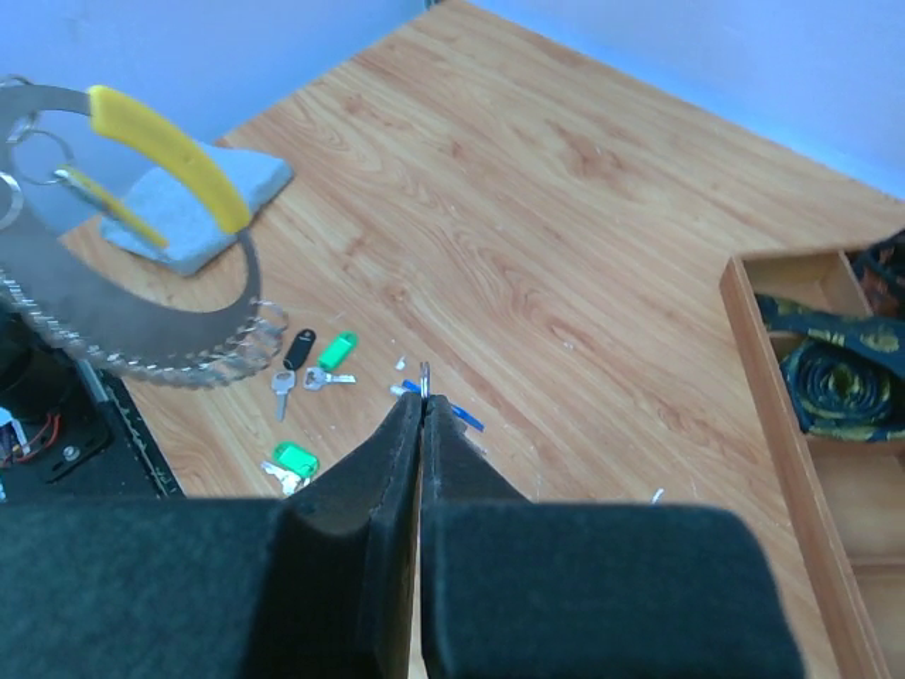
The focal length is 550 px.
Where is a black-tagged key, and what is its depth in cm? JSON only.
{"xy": [297, 354], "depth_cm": 55.3}
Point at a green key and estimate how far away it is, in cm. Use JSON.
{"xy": [341, 347], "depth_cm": 54.9}
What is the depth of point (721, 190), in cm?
58.6
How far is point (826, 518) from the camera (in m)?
0.363
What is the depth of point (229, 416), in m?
0.530
